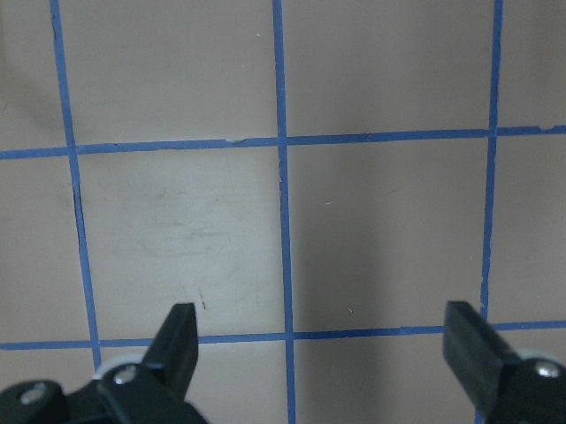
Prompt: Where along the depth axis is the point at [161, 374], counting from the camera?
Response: 110 mm

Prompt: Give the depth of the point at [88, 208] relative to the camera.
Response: 482 mm

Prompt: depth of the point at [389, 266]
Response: 497 mm

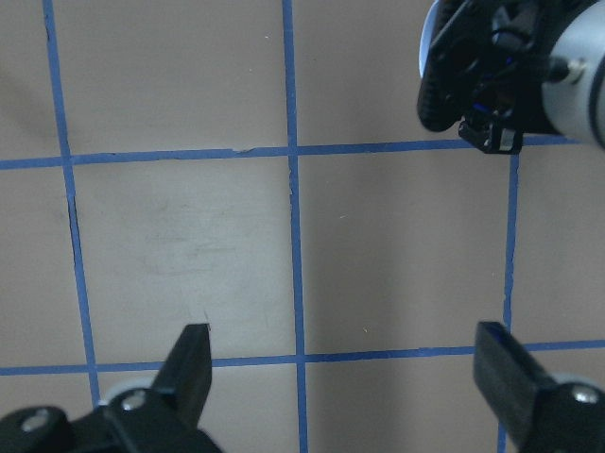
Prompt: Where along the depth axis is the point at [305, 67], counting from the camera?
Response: 457 mm

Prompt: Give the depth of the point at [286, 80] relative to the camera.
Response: 458 mm

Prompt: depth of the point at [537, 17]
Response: 222 mm

